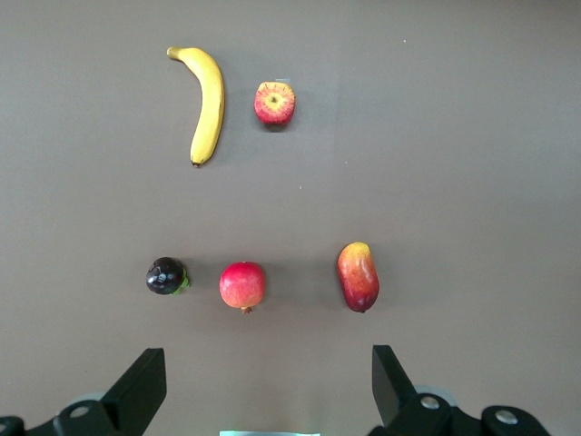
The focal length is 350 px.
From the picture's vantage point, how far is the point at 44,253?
61.6cm

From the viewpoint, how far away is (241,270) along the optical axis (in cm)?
57.9

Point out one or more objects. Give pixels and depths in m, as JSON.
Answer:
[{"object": "apple", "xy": [274, 104], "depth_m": 0.532}, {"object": "banana", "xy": [209, 105], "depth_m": 0.553}, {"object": "small dark fruit", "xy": [167, 276], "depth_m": 0.574}, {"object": "pomegranate", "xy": [241, 286], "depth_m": 0.567}, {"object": "mango", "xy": [358, 276], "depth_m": 0.584}]

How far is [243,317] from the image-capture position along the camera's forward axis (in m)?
0.643

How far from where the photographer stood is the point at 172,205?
1.997ft

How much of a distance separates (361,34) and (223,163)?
1.025 ft

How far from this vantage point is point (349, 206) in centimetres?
61.7

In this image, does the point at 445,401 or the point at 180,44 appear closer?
the point at 445,401

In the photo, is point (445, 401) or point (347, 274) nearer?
point (445, 401)

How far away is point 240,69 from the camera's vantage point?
0.579 meters

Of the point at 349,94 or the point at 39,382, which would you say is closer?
the point at 349,94

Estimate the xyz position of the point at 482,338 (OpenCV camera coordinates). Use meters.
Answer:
(0.359, 0.221, 0.663)

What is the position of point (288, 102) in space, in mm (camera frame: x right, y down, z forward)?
(-8, -181, 532)

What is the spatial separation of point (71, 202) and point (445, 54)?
68.4 centimetres

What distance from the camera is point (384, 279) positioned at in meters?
0.639

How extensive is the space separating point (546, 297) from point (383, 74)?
0.509 meters

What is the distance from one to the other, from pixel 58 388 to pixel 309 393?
18.59 inches

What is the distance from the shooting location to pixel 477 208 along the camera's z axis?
24.56 inches
